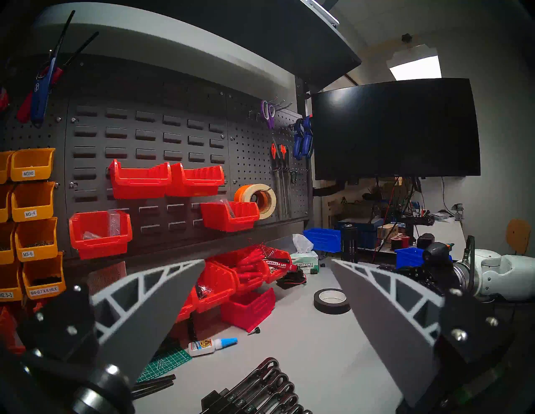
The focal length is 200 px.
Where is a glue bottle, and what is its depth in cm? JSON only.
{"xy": [203, 347], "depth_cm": 40.5}
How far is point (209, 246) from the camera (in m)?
0.646
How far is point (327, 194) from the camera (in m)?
0.973
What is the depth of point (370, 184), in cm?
175.2
